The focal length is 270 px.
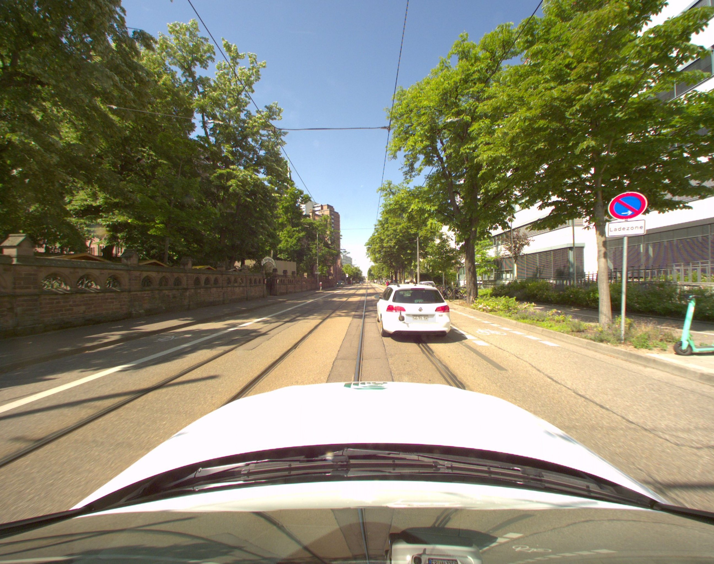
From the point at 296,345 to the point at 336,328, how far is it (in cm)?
231

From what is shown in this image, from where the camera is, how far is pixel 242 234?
75.3 feet

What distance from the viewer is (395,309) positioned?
6.52m

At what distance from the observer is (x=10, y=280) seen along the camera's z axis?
7.34 metres

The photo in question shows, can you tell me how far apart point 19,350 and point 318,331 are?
23.5ft

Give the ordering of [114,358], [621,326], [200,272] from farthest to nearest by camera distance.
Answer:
1. [200,272]
2. [621,326]
3. [114,358]

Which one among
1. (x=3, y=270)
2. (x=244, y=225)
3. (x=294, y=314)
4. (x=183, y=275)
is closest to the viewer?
(x=3, y=270)

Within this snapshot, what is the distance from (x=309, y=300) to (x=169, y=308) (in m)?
11.6

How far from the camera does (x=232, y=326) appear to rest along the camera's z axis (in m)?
10.1

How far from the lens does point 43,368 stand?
211 inches

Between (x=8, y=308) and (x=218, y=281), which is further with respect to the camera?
(x=218, y=281)

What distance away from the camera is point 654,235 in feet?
55.5

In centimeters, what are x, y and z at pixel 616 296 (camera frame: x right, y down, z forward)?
(1058, 64, 1109)

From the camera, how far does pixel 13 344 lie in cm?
690

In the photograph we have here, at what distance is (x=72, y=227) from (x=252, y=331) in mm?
10915

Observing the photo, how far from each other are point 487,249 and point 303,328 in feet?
94.6

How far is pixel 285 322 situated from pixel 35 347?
637cm

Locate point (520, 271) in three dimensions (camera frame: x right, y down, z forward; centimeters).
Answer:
(1736, -97, 2921)

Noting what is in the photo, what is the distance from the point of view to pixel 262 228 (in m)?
23.2

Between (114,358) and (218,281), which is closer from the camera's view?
(114,358)

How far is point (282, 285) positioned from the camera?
30534 mm

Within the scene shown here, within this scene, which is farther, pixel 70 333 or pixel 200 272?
pixel 200 272

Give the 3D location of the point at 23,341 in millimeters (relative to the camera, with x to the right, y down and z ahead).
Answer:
(-9058, 1619, 7152)
